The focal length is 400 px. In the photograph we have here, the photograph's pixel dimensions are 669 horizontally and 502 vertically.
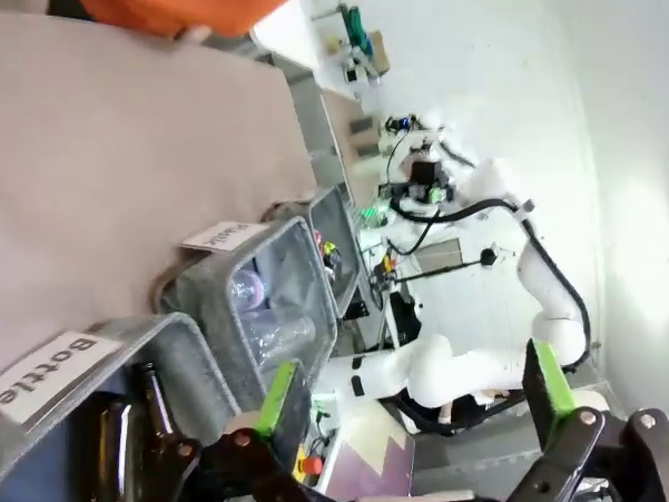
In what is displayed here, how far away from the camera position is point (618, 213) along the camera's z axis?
2712mm

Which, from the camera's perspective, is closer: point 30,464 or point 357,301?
point 30,464

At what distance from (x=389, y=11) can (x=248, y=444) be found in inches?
139.30

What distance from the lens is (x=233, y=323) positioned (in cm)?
39.0

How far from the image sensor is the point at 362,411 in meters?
1.229

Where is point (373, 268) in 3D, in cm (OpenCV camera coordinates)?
(20.4, 9.3, 211.0)

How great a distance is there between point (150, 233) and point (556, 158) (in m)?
3.411

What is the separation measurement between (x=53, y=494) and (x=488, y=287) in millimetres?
3695

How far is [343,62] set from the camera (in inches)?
93.83

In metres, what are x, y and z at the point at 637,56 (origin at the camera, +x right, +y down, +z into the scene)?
(1.964, -1.278, 1.870)

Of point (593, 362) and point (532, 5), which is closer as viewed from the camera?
point (532, 5)

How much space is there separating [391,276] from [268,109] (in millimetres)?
1679

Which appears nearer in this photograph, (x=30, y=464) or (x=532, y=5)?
(x=30, y=464)

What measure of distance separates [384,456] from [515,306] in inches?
111.64

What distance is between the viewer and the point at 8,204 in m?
0.252

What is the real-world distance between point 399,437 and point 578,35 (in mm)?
3137

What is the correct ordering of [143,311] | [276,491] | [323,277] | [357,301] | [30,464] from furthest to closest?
[357,301] > [323,277] > [143,311] > [30,464] > [276,491]

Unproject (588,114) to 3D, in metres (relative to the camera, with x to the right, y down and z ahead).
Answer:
(2.106, -1.146, 2.762)

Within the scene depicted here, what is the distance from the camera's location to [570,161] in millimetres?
2988

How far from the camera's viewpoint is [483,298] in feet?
11.707

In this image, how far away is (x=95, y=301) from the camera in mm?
332

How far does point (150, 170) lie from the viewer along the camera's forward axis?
44.7 centimetres

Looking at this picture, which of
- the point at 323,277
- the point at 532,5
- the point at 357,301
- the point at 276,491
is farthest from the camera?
the point at 532,5
